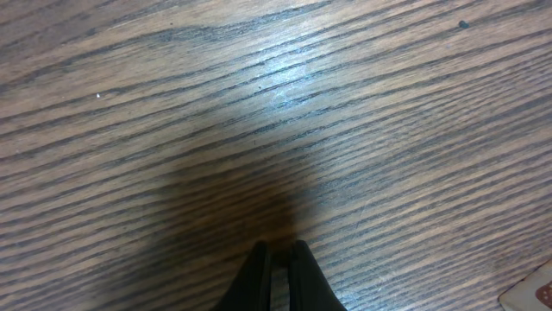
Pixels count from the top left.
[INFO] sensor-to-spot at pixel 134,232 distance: 93 mm
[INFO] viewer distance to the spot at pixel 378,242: 99 mm
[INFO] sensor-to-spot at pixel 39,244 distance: 91 mm
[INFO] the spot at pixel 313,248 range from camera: 98 mm
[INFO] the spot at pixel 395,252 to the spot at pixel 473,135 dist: 51 mm
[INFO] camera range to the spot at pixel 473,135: 100 mm
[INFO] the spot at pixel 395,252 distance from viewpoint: 100 mm
